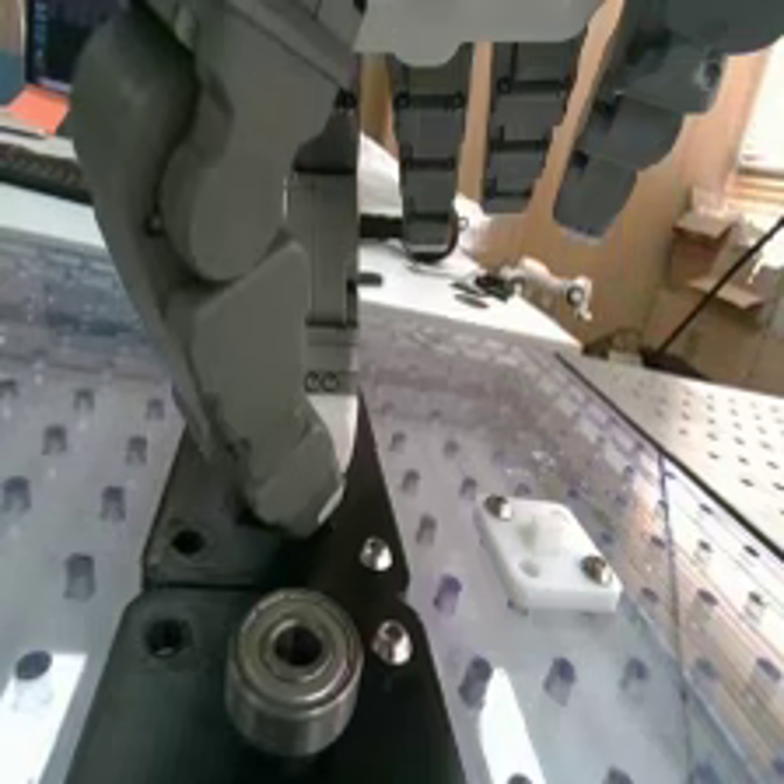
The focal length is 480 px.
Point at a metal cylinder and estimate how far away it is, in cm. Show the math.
Pixel: (295, 673)
Opposite edges: (230, 662), (357, 683)
Span in pixels = sqrt((357 - 230)^2 + (683 - 662)^2) = 129 px
Actual span ≈ 2.2 cm
Distance from the camera = focal length * actual span / span in pixels = 480 * 2.2 / 129 = 8.2 cm
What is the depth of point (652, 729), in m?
0.122
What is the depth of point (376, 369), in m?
0.277
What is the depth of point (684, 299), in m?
2.986
